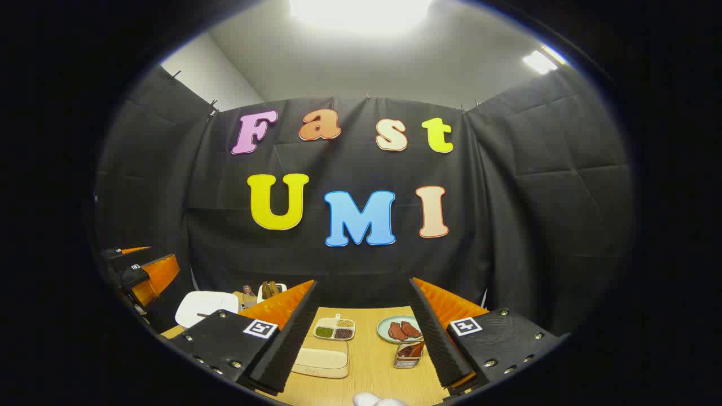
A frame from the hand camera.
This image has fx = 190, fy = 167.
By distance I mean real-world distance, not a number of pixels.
What distance is there between pixel (339, 163) and pixel (498, 140)? Reply in plain English.
Answer: My estimate is 98.2 centimetres.
At what distance from the camera does pixel (282, 201) appear? Reply in plain English.
Answer: Estimated at 83.2 centimetres.
I want to know how far pixel (515, 239) is from the camera. Reply in plain English.
Answer: Looks like 65.3 centimetres.
What is the distance between the camera and pixel (498, 140)? Reply in plain English.
Answer: Depth: 80.4 centimetres.
What distance separates pixel (351, 166) from pixel (515, 239)? Reply in plain English.
Answer: Just about 95.6 centimetres.
Distance of pixel (330, 124) from the lens? Reply in plain English.
Answer: Close to 90.1 centimetres.
